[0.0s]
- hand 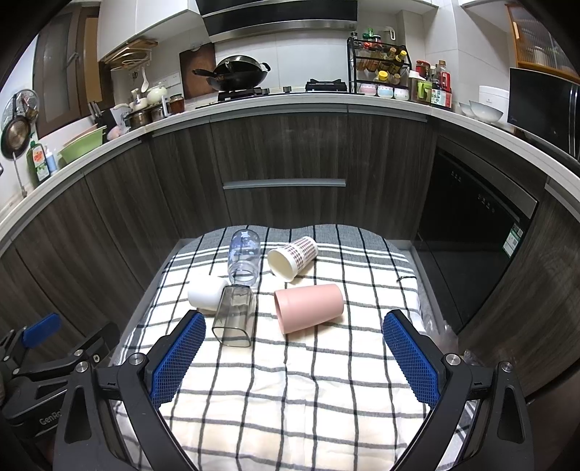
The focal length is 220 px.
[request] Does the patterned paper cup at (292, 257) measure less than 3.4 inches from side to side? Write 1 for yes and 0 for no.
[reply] 1
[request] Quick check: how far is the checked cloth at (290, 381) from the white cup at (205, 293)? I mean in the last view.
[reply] 8.2 inches
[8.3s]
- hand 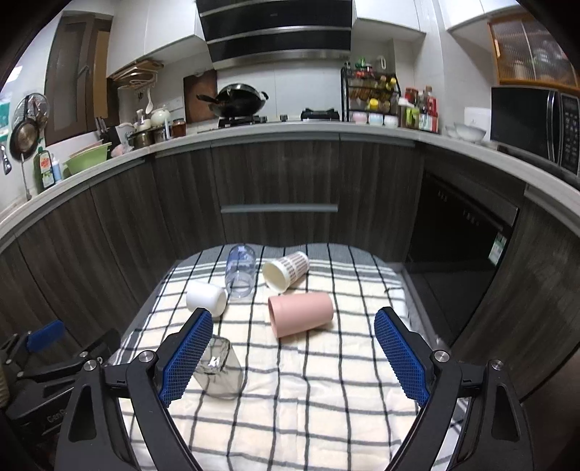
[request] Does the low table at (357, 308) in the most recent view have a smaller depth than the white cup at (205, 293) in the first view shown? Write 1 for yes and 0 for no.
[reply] 0
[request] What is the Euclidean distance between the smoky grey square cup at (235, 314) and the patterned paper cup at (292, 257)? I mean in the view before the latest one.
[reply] 6.1 inches
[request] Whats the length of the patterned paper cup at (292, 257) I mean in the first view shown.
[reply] 4.2 inches
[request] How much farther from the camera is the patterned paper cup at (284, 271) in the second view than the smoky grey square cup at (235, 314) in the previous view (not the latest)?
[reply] 4.8 inches
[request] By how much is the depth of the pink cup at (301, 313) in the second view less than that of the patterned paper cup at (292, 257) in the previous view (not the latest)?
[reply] 2.6 inches
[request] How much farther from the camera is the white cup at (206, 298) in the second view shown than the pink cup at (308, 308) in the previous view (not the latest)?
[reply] 2.2 inches
